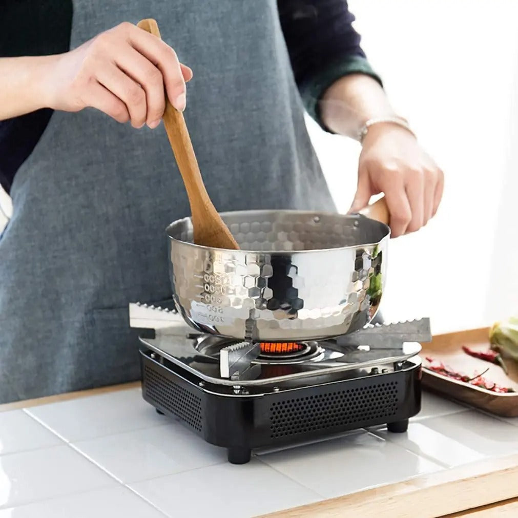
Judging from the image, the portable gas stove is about 0.23 m long.
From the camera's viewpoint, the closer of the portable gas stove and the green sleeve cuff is the portable gas stove.
